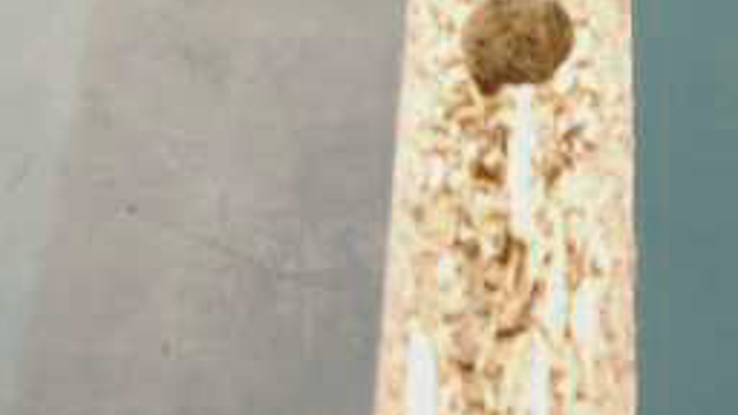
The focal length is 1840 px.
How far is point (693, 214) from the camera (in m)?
0.19
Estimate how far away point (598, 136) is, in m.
0.13
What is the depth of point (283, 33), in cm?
20.5
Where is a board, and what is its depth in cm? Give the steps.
Location: (523, 338)
Endpoints: (384, 278), (635, 278)
Size in pixels = 635 - 384 = 251 px
Real size ~ 1.6 cm
Depth = focal length * real size / size in pixels = 1840 * 1.6 / 251 = 11.7 cm
